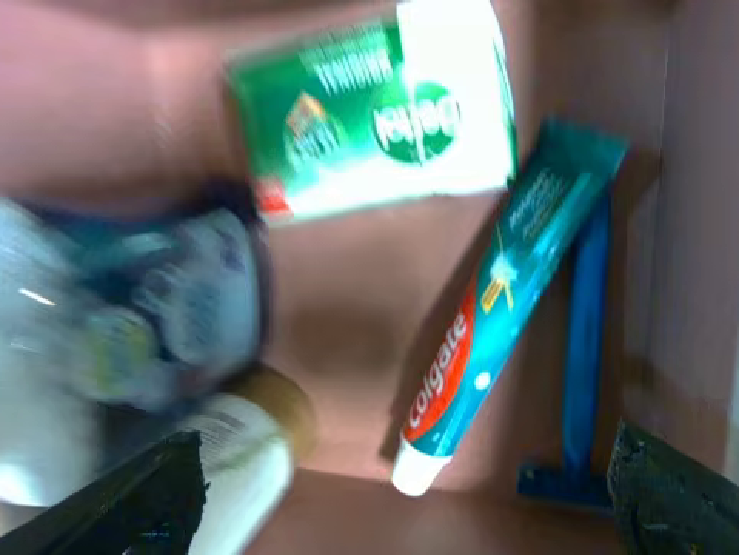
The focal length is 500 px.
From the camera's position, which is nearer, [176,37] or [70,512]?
[70,512]

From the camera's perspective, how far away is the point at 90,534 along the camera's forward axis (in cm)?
6.5

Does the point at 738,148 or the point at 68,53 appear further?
the point at 68,53

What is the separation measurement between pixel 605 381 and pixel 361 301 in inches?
3.76

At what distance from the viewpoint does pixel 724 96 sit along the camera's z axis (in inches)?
3.79

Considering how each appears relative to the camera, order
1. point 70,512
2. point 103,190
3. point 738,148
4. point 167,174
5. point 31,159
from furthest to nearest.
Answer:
point 167,174 > point 103,190 > point 31,159 > point 738,148 > point 70,512

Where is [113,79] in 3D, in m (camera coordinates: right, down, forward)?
(-0.094, -0.072, 0.187)

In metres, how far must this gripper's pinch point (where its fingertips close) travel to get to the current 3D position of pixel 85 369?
0.080

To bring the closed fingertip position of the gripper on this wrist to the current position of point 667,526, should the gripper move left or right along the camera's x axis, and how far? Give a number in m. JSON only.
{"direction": "right", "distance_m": 0.037}

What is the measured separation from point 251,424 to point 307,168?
0.309ft

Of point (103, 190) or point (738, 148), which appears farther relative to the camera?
point (103, 190)

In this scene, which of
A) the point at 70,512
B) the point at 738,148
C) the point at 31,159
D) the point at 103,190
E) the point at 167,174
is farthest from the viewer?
the point at 167,174

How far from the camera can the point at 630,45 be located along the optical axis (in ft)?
0.488

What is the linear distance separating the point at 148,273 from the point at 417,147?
86 mm

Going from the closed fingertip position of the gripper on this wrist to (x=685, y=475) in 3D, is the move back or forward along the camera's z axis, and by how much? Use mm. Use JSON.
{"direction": "back", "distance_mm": 28}

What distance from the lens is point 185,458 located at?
0.300 ft

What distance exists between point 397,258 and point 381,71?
0.227 ft

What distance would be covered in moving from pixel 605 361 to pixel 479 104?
10.0cm

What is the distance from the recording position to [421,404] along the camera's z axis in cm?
18.1

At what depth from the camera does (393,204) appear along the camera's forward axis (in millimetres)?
186

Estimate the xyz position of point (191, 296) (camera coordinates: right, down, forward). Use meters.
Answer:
(-0.055, 0.006, 0.159)

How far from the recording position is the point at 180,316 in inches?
6.07

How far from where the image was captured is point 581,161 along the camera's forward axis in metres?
0.152

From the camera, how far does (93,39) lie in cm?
17.6

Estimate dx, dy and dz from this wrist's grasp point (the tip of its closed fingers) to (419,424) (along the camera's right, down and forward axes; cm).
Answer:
(1.4, 2.0, 8.6)

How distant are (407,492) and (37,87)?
189 mm

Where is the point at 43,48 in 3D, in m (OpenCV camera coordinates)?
(-0.101, -0.071, 0.159)
